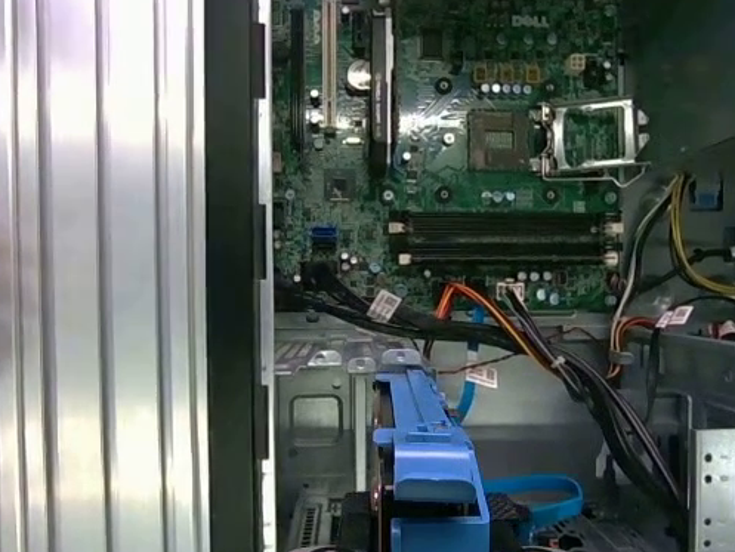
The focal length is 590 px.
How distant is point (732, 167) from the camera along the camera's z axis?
37.7cm

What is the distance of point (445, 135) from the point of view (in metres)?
0.406

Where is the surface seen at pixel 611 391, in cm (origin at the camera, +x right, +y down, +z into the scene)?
(14.5, 6.8, 34.0)

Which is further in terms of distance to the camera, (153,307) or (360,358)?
(153,307)

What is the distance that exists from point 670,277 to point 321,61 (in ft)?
0.951

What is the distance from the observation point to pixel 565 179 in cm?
40.7

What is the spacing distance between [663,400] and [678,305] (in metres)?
0.081

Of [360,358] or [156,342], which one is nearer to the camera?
[360,358]

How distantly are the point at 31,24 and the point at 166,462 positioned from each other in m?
0.320

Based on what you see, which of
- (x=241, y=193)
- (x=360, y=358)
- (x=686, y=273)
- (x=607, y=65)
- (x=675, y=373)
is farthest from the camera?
(x=607, y=65)

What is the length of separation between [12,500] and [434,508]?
0.400m

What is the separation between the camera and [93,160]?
1.366ft

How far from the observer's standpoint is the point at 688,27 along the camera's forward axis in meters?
0.341

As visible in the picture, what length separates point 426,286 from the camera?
1.313ft

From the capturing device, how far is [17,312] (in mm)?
414

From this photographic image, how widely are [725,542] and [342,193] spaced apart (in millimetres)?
293

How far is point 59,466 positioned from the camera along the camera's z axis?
0.410m

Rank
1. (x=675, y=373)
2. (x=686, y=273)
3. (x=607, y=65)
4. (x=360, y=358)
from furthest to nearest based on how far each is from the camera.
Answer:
(x=607, y=65) > (x=686, y=273) > (x=675, y=373) > (x=360, y=358)

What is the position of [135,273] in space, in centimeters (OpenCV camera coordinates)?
(-16.2, -0.2, 41.5)

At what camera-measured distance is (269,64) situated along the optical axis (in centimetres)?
25.3

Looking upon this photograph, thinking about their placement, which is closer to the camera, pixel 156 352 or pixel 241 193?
pixel 241 193

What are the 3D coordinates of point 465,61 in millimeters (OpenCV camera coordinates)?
(68, -149, 409)

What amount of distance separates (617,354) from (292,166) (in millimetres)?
252
